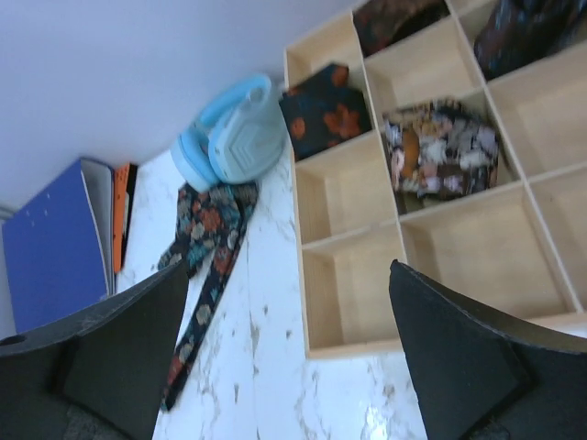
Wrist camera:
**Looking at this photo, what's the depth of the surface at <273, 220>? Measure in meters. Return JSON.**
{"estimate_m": 0.493}

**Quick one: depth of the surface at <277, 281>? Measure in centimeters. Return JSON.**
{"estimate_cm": 45.3}

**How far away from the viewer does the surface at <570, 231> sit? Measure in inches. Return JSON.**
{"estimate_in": 11.5}

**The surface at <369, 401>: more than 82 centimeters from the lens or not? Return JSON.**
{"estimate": false}

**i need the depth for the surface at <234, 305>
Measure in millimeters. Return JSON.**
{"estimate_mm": 477}

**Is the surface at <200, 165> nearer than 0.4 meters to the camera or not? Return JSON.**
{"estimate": false}

